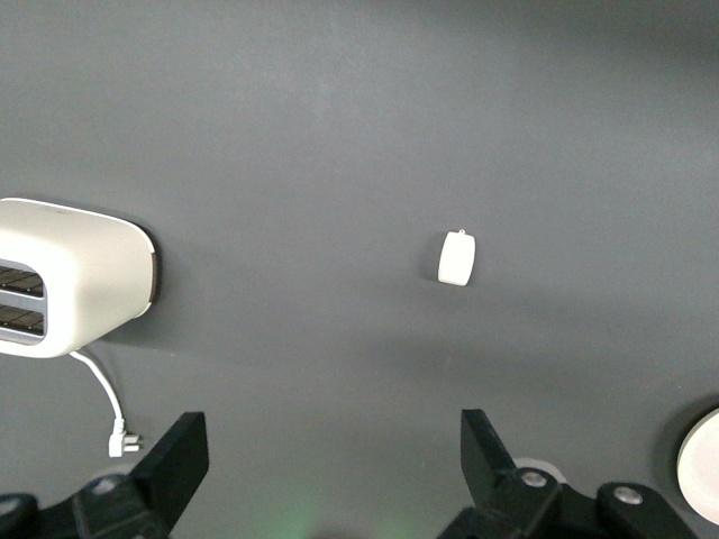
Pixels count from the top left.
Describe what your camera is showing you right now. A white toaster with a short cord and plug sits at the left on a plain grey surface, cut off by the edge of the view. A small white rounded object lies right of centre, and part of a round white object shows at the right edge. Two black gripper fingers reach in from the bottom.
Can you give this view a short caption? White toaster and small white objects on grey
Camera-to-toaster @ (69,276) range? roughly 42.2 centimetres
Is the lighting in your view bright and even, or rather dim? It is rather dim, with soft shadows and a darker area towards the upper right.
